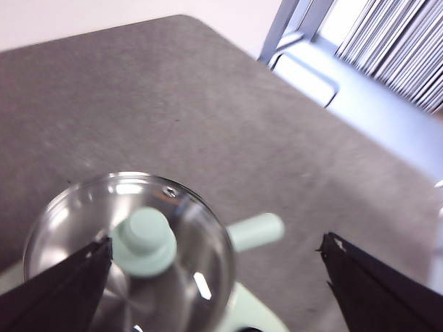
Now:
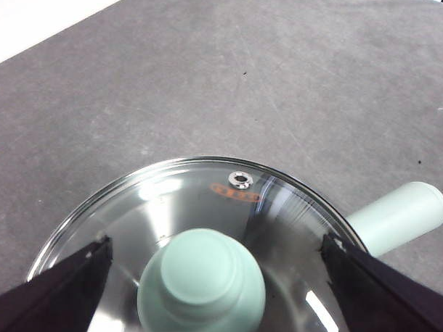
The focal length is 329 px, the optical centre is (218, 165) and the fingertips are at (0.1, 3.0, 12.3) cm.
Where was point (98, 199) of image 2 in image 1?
[84, 187]
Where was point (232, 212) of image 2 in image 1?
[163, 209]
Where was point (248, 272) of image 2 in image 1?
[170, 236]
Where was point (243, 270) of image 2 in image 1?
[169, 234]
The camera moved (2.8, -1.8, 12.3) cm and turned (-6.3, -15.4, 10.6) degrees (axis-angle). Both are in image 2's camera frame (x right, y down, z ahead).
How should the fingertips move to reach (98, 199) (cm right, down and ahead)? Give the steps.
Same point in image 1: (84, 187)
Lens distortion: small
Without the rotation = (84, 187) rotated by (6.3, 15.4, -10.6) degrees = (181, 165)
Parallax in x = 181 - 98 = 83 px
Pixels from centre = 181 - 218 = -37 px
Depth = (focal length * move right - pixels from centre * move ahead) / parallax = (329 * 2.8 - (-37) * 12.3) / 83 = (921.2 - (-455.1)) / 83 = 1376.3 / 83 = 16.6 cm
Right of the camera = (x - centre x) * depth / focal length = (98 - 218) * 16.6 / 329 = -6.1 cm
Down from the camera = (y - centre y) * depth / focal length = (199 - 165) * 16.6 / 329 = 1.7 cm
Offset = (right, down, depth) - fingertips = (-6.1, 1.7, 16.6) - (0.1, 3.0, 12.3) = (-6.2, -1.3, 4.3) cm
Is that point where the fingertips would close? no
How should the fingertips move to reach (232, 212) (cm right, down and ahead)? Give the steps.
Same point in image 1: (163, 209)
Lens distortion: small
Without the rotation = (163, 209) rotated by (6.3, 15.4, -10.6) degrees = (257, 173)
Parallax in y = 173 - 212 = -39 px
Pixels from centre = 173 - 165 = 8 px
Depth = (focal length * move down - pixels from centre * move ahead) / parallax = (329 * (-1.8) - 8 * 12.3) / (-39) = (-592.2 - 98.4) / (-39) = -690.6 / (-39) = 17.7 cm
Right of the camera = (x - centre x) * depth / focal length = (232 - 218) * 17.7 / 329 = 0.8 cm
Down from the camera = (y - centre y) * depth / focal length = (212 - 165) * 17.7 / 329 = 2.5 cm
Offset = (right, down, depth) - fingertips = (0.8, 2.5, 17.7) - (0.1, 3.0, 12.3) = (0.7, -0.5, 5.4) cm
Is that point where the fingertips would close? no
